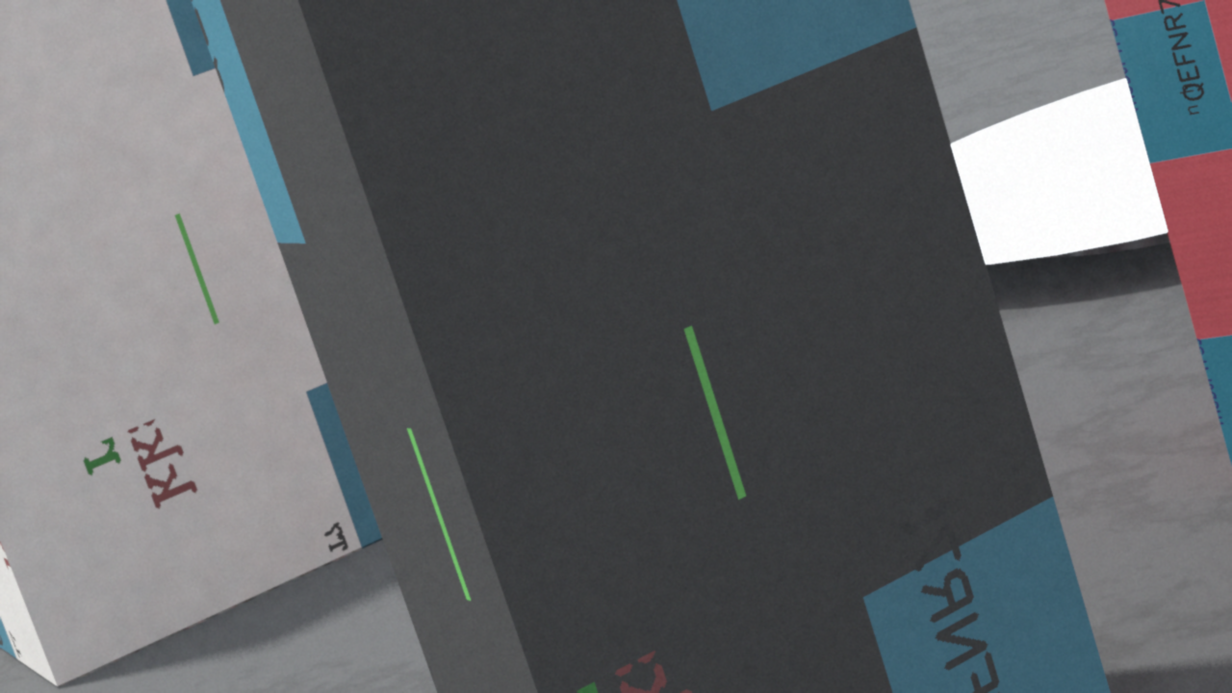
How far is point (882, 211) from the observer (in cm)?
38.6

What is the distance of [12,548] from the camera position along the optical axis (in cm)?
62.2

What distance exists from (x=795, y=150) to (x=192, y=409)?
0.300 meters

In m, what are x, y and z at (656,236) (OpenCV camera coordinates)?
(0.006, -0.016, 0.367)

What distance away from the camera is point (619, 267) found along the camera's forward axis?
36.4cm

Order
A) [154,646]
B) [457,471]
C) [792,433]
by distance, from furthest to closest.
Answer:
[154,646] → [792,433] → [457,471]

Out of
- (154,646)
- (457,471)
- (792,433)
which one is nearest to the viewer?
(457,471)

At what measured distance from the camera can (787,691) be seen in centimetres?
38.1

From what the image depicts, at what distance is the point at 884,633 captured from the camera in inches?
15.33

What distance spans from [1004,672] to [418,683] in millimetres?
181

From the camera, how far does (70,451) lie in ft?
2.057

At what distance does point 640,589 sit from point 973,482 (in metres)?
0.062

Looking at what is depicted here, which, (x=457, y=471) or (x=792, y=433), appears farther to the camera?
(x=792, y=433)

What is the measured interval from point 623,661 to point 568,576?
0.016 meters

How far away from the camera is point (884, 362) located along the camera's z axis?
1.270 feet

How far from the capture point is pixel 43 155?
62.0 cm

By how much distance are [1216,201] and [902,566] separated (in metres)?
0.130

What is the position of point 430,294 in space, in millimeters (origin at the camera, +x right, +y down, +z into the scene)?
(-26, -7, 349)

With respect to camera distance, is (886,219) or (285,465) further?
(285,465)

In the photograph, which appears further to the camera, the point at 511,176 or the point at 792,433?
the point at 792,433

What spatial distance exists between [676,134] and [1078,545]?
0.173 metres

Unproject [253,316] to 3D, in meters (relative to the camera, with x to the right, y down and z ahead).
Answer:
(-0.094, -0.008, 0.647)

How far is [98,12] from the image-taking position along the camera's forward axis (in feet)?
2.047
